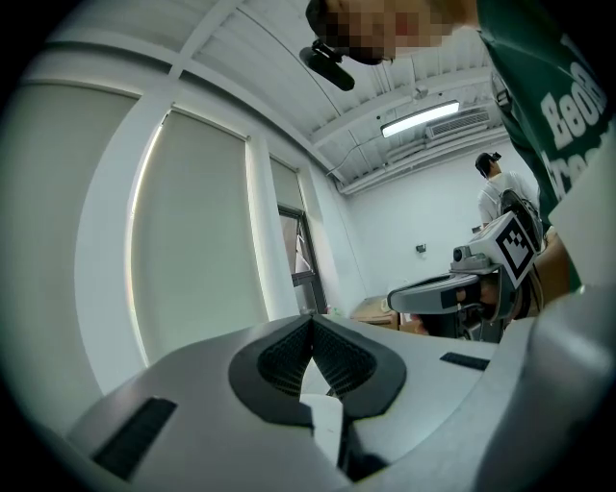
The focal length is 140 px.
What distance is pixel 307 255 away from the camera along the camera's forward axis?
5.436 ft

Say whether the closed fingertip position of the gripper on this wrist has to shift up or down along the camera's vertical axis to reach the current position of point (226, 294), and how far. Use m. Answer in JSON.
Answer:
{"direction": "down", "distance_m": 0.228}

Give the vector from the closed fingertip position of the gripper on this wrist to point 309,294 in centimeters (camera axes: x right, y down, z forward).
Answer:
(0.6, 50.7, 152.9)

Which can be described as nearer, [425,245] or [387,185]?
[425,245]

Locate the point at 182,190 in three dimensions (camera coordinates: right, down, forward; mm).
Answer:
(-740, -329, 669)

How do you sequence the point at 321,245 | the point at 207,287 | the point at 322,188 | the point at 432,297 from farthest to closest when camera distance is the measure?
the point at 322,188
the point at 321,245
the point at 207,287
the point at 432,297

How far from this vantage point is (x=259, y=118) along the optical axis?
3.743ft

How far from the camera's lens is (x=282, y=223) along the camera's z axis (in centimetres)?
156.9

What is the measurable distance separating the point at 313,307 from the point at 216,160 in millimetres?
1718

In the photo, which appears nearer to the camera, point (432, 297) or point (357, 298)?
point (432, 297)

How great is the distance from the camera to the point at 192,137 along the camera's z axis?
0.73m

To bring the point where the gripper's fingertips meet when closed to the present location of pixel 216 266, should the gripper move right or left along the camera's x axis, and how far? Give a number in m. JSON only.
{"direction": "left", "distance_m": 0.539}

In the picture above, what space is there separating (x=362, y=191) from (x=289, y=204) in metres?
1.72

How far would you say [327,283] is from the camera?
1.58 m

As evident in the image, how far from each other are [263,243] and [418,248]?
7.931 feet

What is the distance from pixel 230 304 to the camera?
0.76 metres

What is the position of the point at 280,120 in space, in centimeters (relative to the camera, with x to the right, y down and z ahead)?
(-27.4, -125.5, 116.7)

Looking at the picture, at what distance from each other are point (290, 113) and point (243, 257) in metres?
1.57

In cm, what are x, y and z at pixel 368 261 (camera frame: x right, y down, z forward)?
(109.1, 28.2, 252.9)

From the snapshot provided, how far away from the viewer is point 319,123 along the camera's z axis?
1446mm

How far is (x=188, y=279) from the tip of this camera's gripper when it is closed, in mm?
815

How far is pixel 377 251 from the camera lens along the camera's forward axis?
2.45m

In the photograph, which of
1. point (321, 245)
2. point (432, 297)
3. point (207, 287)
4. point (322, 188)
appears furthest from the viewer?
point (322, 188)

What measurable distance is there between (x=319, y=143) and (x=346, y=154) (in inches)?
26.87

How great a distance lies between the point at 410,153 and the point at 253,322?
299.2 centimetres

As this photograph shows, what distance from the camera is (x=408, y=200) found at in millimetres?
2174
